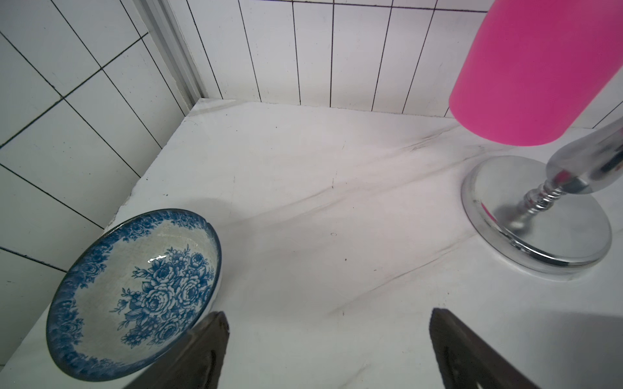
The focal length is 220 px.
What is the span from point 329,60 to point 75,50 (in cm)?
30.4

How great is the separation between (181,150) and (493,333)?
421 mm

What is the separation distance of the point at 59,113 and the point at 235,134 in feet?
0.606

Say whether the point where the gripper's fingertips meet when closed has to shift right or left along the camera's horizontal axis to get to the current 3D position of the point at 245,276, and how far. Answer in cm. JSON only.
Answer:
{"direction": "left", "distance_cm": 7.4}

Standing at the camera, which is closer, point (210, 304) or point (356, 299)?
point (210, 304)

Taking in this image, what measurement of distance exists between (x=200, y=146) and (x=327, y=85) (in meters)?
0.218

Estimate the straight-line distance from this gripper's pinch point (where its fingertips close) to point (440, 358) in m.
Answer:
0.051

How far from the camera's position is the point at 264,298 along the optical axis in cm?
20.8

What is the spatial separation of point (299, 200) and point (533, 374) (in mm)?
257

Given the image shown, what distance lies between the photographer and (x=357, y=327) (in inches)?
7.75

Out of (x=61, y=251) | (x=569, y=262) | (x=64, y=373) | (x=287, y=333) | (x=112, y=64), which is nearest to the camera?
(x=64, y=373)

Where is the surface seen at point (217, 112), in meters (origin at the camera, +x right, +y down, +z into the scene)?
(-0.177, -0.134, 0.379)

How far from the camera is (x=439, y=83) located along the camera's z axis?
32.7 centimetres

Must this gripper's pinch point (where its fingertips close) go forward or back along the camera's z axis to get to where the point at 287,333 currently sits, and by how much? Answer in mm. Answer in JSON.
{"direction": "forward", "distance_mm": 98}

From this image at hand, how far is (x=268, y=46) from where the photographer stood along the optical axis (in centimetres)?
33.0

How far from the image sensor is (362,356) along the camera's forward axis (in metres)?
0.185

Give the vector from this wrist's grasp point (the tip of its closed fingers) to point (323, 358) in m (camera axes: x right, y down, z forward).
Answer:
(0.003, 0.079, 0.088)

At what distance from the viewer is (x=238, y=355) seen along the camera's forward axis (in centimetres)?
18.4

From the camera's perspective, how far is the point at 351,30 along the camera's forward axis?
296mm

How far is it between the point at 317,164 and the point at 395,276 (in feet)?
0.541

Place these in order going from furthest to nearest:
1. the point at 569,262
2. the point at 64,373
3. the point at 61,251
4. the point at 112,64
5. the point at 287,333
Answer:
1. the point at 112,64
2. the point at 61,251
3. the point at 569,262
4. the point at 287,333
5. the point at 64,373

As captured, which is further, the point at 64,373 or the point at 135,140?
the point at 135,140

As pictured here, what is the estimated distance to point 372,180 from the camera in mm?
293

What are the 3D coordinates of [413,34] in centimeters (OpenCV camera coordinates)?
(12.5, -19.8, 28.9)

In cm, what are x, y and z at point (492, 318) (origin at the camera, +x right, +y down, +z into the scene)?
(16.0, 10.7, 20.2)

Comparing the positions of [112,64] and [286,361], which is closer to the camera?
[286,361]

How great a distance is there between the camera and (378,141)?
33.6 centimetres
